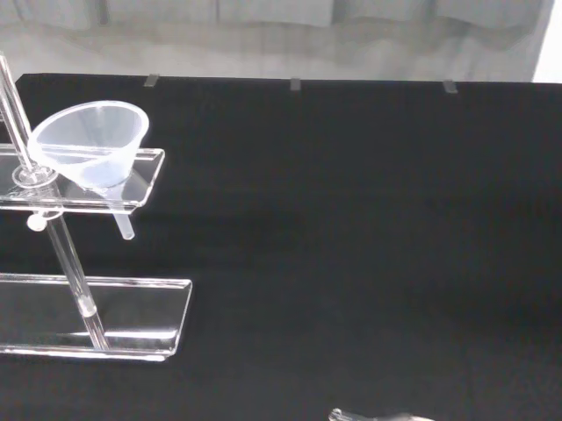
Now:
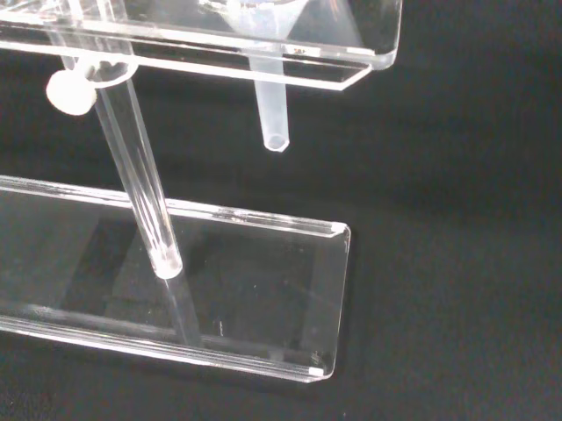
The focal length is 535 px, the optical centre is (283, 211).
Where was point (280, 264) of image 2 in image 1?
[152, 304]
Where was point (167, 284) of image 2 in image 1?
[87, 319]
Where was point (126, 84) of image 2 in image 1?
[59, 218]
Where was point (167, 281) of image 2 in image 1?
[88, 318]
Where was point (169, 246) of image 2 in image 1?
[87, 296]
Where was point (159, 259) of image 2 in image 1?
[83, 307]
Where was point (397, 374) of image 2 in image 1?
[208, 351]
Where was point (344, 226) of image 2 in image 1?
[189, 281]
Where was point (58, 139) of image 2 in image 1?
[27, 249]
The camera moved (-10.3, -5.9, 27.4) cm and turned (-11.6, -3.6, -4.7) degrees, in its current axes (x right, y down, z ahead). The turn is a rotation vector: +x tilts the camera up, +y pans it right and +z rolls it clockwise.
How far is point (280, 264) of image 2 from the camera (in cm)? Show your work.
In image 1: (152, 304)
Lens distortion: small
Corrected for the turn = (152, 304) rotated by (11.6, 3.6, 4.7) degrees = (186, 185)
Shift in x = 186 - 280 = -94 px
Pixels from centre = 186 - 283 = -97 px
Depth = (focal length × move right - pixels from centre × move ahead) / shift = (535 × (-10.3) - (-97) × 27.4) / (-94) = (-5510.5 - (-2657.8)) / (-94) = -2852.7 / (-94) = 30.3 cm
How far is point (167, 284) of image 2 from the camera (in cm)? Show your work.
In image 1: (87, 319)
Lens distortion: small
Corrected for the turn = (87, 319) rotated by (11.6, 3.6, 4.7) degrees = (124, 194)
Shift in y = 194 - 284 = -90 px
Pixels from centre = 194 - 211 = -17 px
Depth = (focal length × move down - pixels from centre × move ahead) / shift = (535 × (-5.9) - (-17) × 27.4) / (-90) = (-3156.5 - (-465.8)) / (-90) = -2690.7 / (-90) = 29.9 cm
